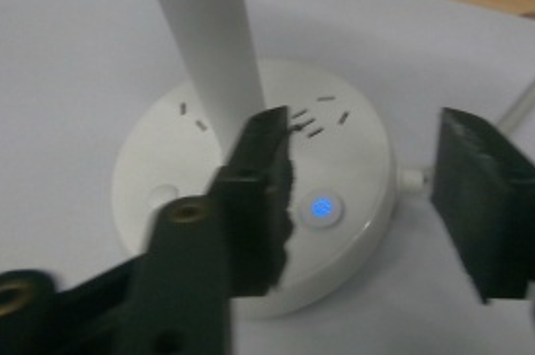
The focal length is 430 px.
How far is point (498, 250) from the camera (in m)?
0.07
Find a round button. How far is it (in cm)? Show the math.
Location: (321, 209)
Edges: (299, 209), (342, 209)
Size in the image = 342 - 299 = 43 px
Actual size ~ 1.6 cm
Depth = focal length * actual size / size in the image = 430 * 1.6 / 43 = 16.0 cm
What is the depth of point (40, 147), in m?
0.22
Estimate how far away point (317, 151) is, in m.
0.17
